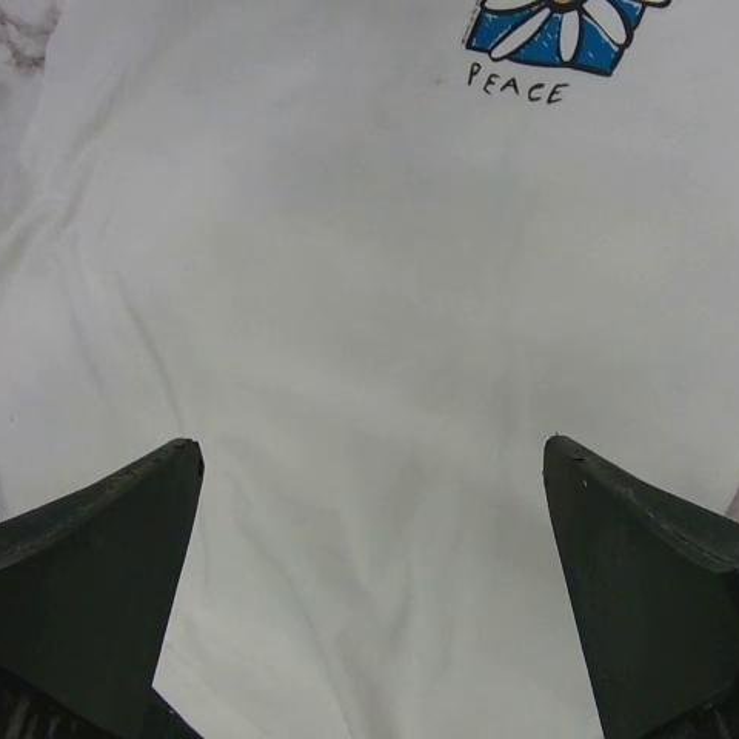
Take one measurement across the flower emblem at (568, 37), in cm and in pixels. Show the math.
True size ≈ 7.4 cm
Edges: (468, 37), (631, 37)
Size in pixels = 631 - 468 = 163 px
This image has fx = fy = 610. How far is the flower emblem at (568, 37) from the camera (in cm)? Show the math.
Depth = focal length * true size / size in pixels = 610 * 7.4 / 163 = 27.7 cm
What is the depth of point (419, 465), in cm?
28.8
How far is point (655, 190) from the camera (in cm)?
24.6
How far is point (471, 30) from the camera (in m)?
0.28
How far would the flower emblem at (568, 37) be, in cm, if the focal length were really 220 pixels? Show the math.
Depth = focal length * true size / size in pixels = 220 * 7.4 / 163 = 10.0 cm
